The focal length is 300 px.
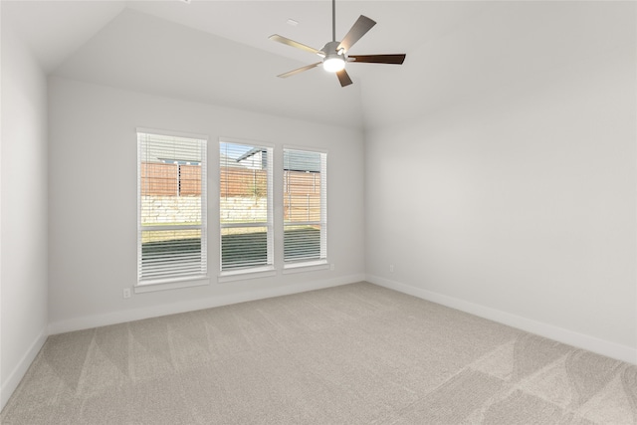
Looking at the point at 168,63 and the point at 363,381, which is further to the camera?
the point at 168,63

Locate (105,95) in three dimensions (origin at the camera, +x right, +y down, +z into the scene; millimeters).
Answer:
(-2574, -1416, 3635)

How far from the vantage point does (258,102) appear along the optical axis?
4484mm

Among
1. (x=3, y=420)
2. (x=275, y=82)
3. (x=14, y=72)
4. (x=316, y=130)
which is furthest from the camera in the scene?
(x=316, y=130)

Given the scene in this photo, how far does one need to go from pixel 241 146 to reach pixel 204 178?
2.47 feet

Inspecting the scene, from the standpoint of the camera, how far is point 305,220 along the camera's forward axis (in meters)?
5.29

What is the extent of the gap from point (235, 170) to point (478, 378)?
3890 millimetres

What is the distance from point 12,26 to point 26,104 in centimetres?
61

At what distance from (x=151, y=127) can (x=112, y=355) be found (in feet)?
8.79

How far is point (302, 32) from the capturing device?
346cm

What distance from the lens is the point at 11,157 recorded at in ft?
7.72

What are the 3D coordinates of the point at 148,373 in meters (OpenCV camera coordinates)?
(-1.45, 1.37, 2.57)

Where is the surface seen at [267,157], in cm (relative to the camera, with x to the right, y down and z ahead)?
(-83, -88, 486)

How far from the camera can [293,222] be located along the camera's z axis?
5.16 metres

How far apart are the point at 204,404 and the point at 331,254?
3.55 meters

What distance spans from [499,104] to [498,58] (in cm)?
53

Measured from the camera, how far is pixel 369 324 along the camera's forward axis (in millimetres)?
3660

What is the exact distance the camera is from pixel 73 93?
347 cm

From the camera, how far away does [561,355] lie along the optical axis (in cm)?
285

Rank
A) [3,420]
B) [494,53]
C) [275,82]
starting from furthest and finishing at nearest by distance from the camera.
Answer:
[275,82]
[494,53]
[3,420]

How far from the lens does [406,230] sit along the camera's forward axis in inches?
197

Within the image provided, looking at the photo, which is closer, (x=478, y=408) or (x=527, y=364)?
(x=478, y=408)
